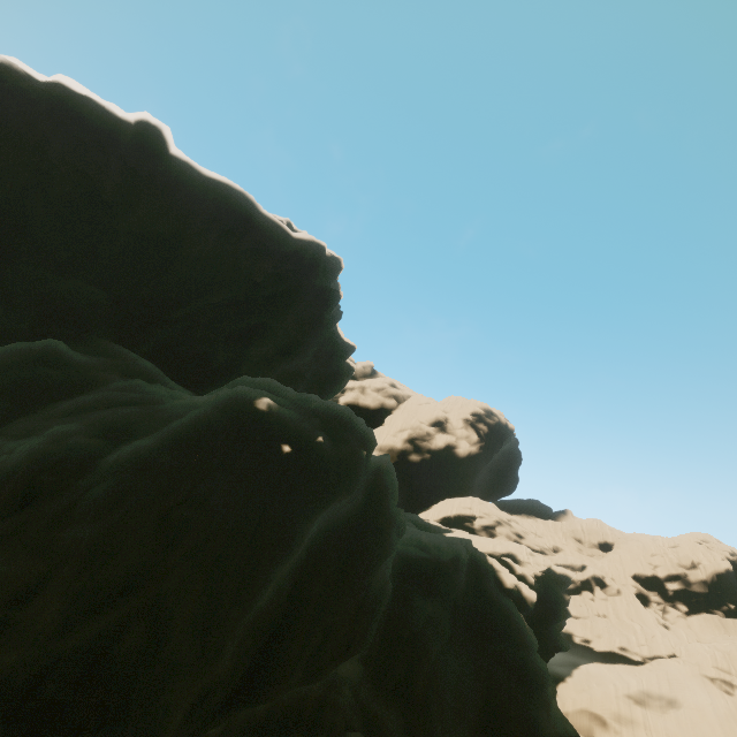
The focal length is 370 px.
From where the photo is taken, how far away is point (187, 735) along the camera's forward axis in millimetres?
11758

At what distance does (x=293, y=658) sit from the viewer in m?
13.4

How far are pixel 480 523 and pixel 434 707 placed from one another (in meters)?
47.9

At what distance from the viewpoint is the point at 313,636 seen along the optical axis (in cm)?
1388

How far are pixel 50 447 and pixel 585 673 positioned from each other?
184ft

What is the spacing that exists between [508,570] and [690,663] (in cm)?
2861

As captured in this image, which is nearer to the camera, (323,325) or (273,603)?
(273,603)

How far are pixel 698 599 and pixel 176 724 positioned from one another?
218 ft

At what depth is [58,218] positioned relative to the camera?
23547mm

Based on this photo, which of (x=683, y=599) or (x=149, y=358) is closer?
(x=149, y=358)

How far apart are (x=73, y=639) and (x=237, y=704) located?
809cm

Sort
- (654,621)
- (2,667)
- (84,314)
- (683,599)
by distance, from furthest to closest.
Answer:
(683,599) → (654,621) → (84,314) → (2,667)

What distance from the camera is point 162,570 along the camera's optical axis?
30.6 feet

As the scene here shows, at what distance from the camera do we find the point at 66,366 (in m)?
18.1

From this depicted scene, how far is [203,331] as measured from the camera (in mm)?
27719

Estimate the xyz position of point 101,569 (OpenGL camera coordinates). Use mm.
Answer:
(-6341, -4780, -8766)

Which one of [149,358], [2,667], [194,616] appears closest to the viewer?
[2,667]

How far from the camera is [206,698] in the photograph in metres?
12.0

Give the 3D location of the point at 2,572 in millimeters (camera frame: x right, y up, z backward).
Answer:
(-8643, -4832, -8711)

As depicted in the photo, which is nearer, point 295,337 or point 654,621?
point 295,337

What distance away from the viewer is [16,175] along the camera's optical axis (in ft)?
73.2

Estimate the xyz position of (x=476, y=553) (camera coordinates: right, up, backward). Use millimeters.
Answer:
(7880, -13527, -26969)

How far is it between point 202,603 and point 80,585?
3.11 m
